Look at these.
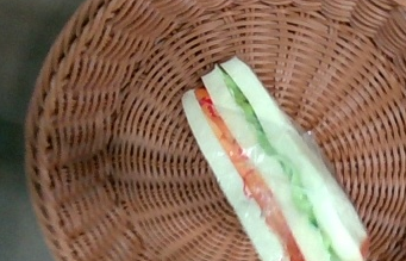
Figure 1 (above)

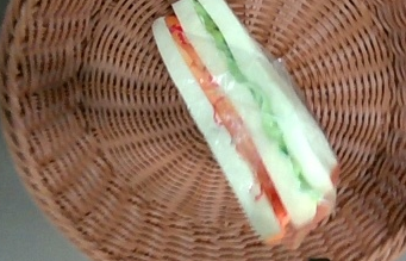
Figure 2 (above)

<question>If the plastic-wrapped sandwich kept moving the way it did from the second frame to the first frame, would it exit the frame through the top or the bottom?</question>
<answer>the bottom</answer>
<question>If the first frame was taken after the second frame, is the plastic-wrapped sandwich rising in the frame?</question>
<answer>no</answer>
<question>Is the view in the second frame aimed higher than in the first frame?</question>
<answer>no</answer>
